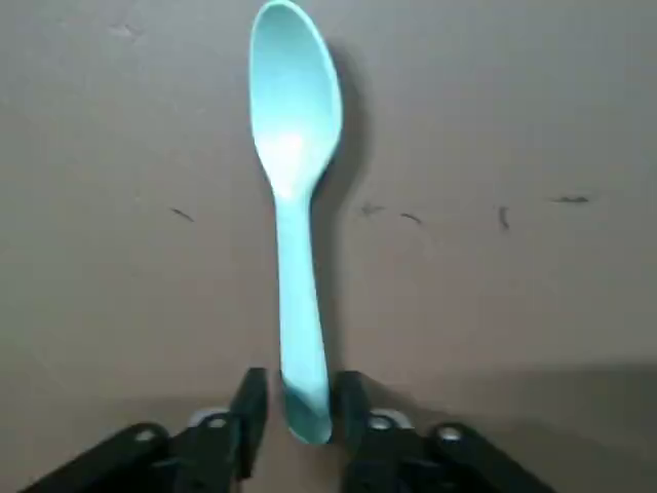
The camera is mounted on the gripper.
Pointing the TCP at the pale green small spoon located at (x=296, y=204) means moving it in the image up.
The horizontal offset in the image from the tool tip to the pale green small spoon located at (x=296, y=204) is 0.002 m to the left.
